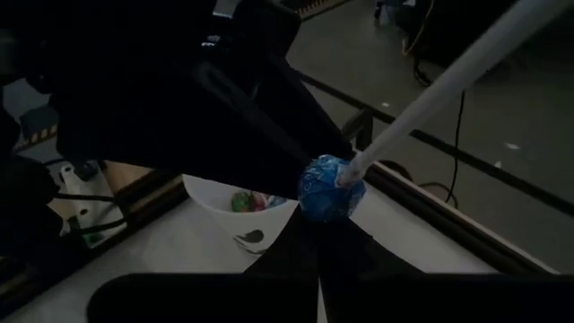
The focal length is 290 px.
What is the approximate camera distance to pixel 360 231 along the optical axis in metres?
0.079

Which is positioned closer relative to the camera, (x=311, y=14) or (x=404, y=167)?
(x=404, y=167)

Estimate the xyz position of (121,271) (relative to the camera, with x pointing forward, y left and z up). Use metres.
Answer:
(0.345, 0.202, -0.130)

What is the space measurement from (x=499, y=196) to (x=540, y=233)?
206mm

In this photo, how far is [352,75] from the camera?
2.133 m

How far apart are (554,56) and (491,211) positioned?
1540 mm

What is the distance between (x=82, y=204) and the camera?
0.386m

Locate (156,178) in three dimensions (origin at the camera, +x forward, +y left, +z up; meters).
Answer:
(0.425, 0.196, -0.024)

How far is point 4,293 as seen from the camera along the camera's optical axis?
12.60 inches

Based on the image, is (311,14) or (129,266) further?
(311,14)

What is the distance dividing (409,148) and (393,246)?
138.2 cm

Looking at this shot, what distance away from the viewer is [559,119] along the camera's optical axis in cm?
160.6

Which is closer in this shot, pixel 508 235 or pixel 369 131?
pixel 369 131

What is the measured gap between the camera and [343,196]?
0.298 feet

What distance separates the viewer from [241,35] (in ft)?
0.413

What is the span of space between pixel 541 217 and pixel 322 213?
157.2 cm

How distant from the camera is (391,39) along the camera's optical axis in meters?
2.449

